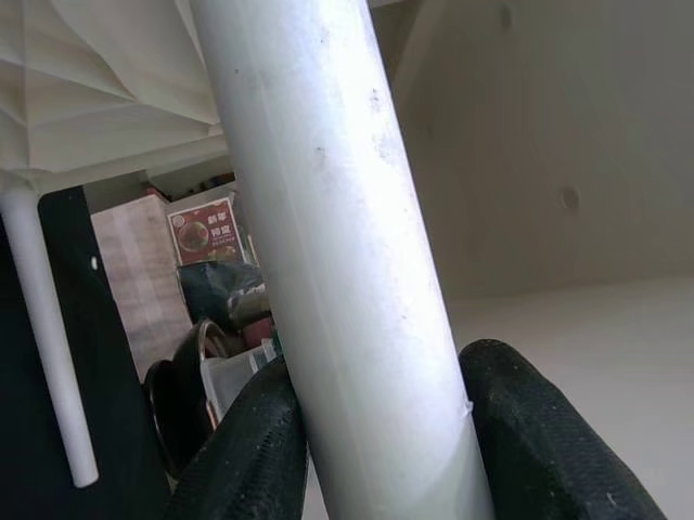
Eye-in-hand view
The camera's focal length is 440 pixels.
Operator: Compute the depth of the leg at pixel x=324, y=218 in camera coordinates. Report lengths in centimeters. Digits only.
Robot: 6.7
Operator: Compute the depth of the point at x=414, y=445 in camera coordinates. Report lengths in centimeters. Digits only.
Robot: 6.9
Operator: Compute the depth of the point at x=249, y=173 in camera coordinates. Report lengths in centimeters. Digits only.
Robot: 6.8
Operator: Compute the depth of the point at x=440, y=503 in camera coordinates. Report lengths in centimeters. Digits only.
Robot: 7.0
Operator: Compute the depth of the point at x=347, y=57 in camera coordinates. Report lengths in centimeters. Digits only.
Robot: 6.7
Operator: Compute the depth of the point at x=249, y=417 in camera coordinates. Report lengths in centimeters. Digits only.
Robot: 6.7
